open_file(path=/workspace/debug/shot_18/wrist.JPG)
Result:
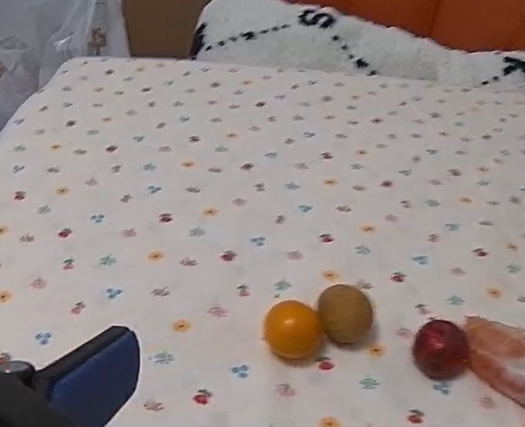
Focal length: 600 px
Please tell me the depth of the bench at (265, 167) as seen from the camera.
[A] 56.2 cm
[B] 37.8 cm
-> B
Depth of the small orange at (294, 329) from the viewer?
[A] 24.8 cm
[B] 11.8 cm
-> A
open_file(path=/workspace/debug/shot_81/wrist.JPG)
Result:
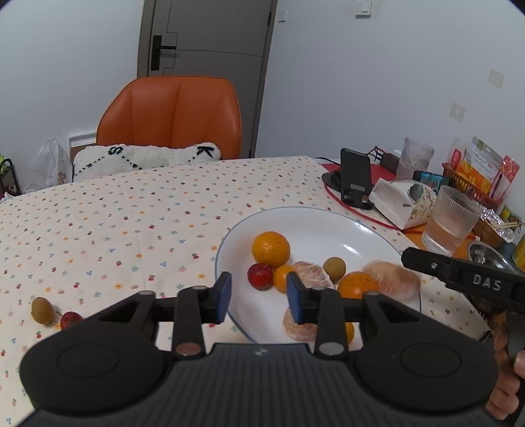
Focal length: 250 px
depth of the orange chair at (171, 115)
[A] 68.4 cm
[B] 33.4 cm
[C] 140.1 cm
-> A
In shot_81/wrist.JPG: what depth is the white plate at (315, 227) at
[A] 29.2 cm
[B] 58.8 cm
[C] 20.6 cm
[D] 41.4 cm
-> A
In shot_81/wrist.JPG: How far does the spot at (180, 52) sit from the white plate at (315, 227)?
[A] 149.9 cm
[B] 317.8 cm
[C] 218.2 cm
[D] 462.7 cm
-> A
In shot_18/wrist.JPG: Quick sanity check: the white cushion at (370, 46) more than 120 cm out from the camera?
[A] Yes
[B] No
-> B
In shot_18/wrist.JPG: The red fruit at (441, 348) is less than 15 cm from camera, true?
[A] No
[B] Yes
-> A
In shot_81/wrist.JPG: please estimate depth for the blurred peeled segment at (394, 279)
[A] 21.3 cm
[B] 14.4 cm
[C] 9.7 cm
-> A
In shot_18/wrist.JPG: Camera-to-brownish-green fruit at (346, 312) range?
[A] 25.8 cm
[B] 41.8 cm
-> A
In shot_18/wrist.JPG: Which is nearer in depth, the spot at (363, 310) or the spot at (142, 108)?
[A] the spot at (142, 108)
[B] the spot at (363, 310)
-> B
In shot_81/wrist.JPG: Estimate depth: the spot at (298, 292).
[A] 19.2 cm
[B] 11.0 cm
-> B
